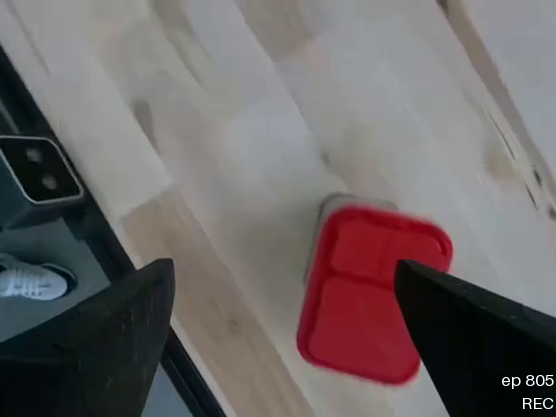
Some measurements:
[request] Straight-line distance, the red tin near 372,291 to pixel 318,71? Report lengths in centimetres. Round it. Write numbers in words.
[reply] thirteen centimetres
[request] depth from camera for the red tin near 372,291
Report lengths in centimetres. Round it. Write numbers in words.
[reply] fourteen centimetres
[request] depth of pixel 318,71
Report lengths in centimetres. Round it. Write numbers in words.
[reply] twenty-one centimetres
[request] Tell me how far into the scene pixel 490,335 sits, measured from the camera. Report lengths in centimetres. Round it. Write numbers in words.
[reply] seven centimetres
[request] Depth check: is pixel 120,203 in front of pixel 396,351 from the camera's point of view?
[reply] no
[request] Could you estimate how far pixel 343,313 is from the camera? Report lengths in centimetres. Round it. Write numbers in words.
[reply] fourteen centimetres
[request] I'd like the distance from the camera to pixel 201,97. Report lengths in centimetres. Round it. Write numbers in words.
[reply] twenty-two centimetres
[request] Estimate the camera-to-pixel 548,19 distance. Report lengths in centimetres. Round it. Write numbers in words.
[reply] twenty centimetres
